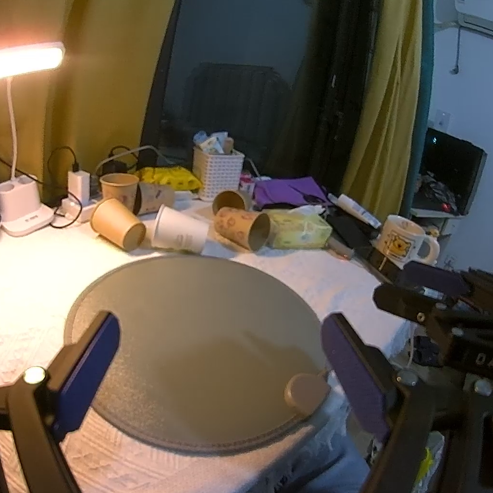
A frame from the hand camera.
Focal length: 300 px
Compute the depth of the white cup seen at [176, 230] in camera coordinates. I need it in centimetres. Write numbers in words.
forty-five centimetres
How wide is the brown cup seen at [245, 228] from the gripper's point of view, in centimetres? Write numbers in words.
six centimetres
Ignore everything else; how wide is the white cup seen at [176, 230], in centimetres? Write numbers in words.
six centimetres
